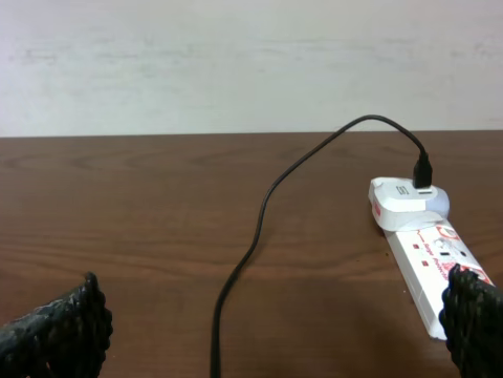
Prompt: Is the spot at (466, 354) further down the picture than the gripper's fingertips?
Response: Yes.

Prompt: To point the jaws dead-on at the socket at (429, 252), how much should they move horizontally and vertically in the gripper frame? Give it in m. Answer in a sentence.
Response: The gripper should go 0.142 m to the right and 0.107 m down.

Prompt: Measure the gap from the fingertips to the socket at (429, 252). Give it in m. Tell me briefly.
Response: 0.252 m from the fingertips.

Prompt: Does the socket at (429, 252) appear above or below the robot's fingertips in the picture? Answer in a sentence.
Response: In the picture, the socket at (429, 252) is above the robot's fingertips.

